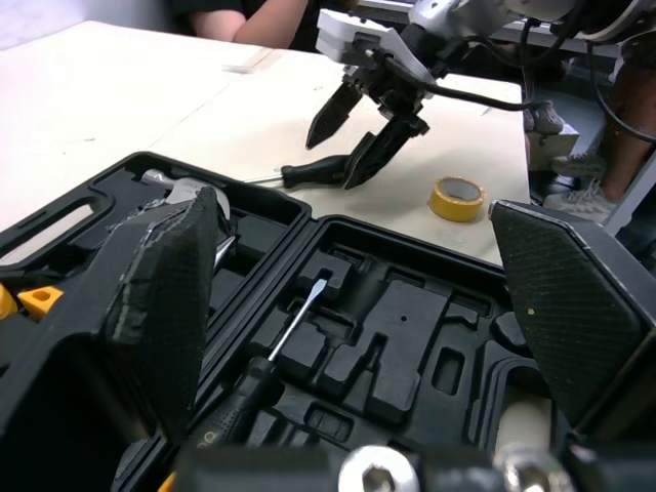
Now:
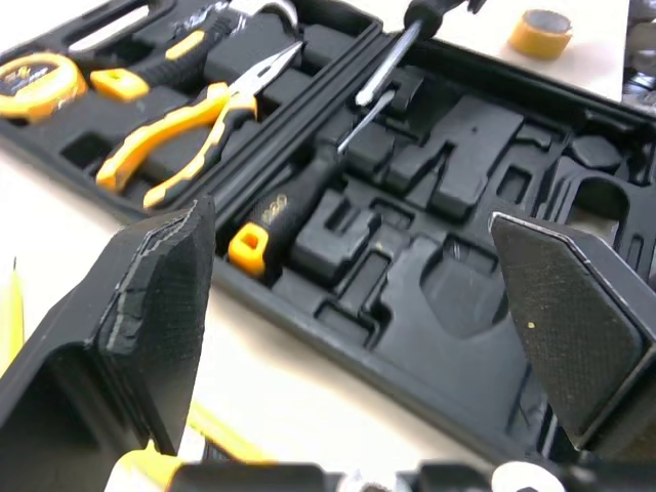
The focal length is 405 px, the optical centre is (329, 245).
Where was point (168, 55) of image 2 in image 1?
hidden
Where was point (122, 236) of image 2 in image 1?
on the gripper
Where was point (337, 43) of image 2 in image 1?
[270, 234]
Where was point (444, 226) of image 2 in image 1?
[383, 432]
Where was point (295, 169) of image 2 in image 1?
[228, 387]
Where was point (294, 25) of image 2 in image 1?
[227, 217]
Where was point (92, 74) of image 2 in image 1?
[20, 293]
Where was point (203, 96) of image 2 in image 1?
hidden
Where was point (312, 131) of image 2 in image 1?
[245, 337]
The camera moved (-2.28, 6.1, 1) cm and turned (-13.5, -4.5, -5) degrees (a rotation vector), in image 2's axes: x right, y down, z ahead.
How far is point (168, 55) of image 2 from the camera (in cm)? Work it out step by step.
Same point in image 1: hidden, so can't triangulate
Depth by eye ~ 26.3 cm
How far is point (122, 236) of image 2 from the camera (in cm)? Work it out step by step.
Same point in image 1: it moves with the camera, so can't triangulate
Depth by eye ~ 7.0 cm
